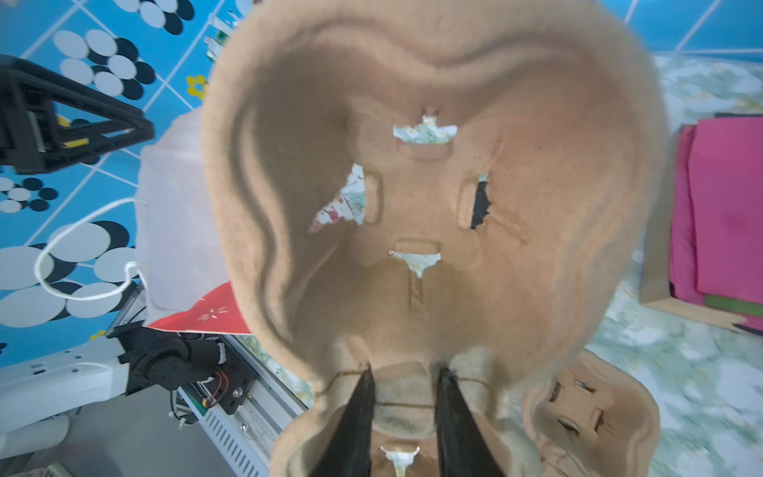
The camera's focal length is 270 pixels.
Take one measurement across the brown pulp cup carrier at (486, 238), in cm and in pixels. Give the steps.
Real span ≈ 10.2 cm
Opposite edges: (221, 238), (638, 238)
Span in pixels = 638 - 221 = 417 px
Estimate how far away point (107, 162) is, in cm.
50.1
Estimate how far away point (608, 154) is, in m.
0.061
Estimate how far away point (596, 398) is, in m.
0.277
